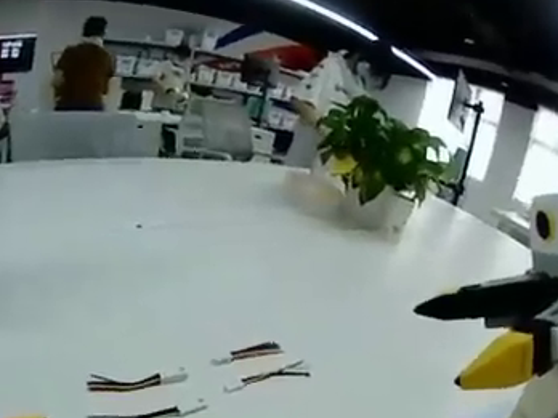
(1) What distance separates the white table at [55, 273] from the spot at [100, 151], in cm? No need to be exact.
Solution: 79 centimetres
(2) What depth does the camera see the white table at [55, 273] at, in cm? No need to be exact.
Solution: 37 centimetres
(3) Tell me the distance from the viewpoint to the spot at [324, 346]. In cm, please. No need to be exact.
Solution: 37 centimetres
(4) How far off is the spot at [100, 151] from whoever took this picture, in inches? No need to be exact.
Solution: 41 inches
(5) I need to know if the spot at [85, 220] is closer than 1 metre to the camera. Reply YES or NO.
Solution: YES
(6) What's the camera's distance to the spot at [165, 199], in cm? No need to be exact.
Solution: 73 centimetres
